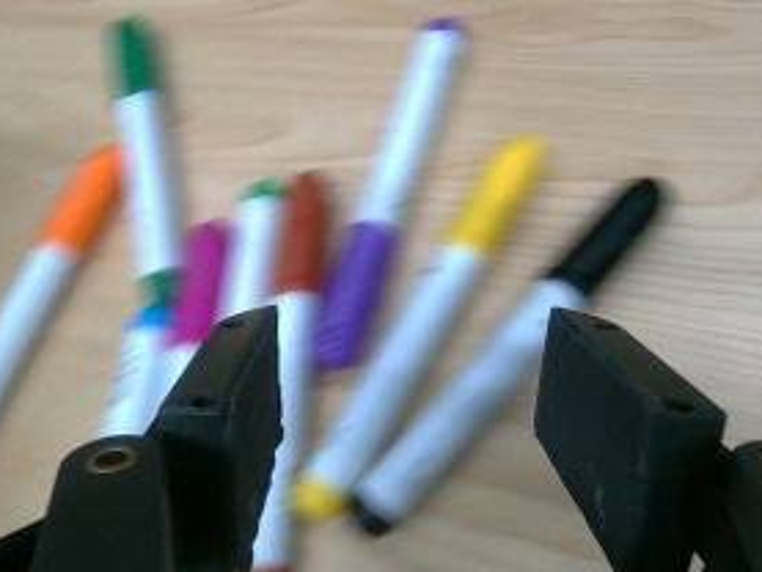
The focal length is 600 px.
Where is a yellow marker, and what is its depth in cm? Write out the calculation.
Location: (361, 430)
Edge pixels: (309, 518), (535, 137)
Span in pixels = sqrt((535 - 309)**2 + (518 - 137)**2) = 443 px
Real span ~ 13.5 cm
Distance from the camera = focal length * real span / span in pixels = 600 * 13.5 / 443 = 18.3 cm
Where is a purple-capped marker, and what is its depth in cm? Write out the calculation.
Location: (358, 279)
Edge pixels: (365, 186), (407, 200)
Span in pixels = sqrt((407 - 365)**2 + (200 - 186)**2) = 44 px
Real span ~ 1.4 cm
Distance from the camera = focal length * real span / span in pixels = 600 * 1.4 / 44 = 19.1 cm
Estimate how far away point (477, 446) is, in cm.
17.5
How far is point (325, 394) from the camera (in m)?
0.190
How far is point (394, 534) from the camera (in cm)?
17.2
